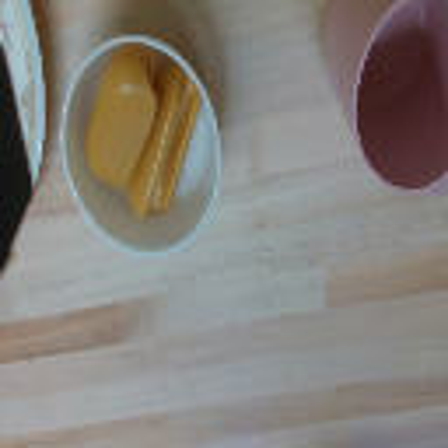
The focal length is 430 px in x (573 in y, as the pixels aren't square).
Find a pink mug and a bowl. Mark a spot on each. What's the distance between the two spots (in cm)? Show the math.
Pink mug: pixel (393, 89), depth ≈ 32.4 cm
Bowl: pixel (201, 197), depth ≈ 32.7 cm
Difference in the image plane ≈ 15.5 cm
Depth difference = 32.7 - 32.4 = 0.3 cm
Straight-line distance = sqrt(difference in the image plane^2 + depth difference^2) = sqrt(15.5^2 + 0.3^2) = 15.5 cm
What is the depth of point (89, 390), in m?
0.430
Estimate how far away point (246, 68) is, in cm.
32.3
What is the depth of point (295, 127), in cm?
33.9
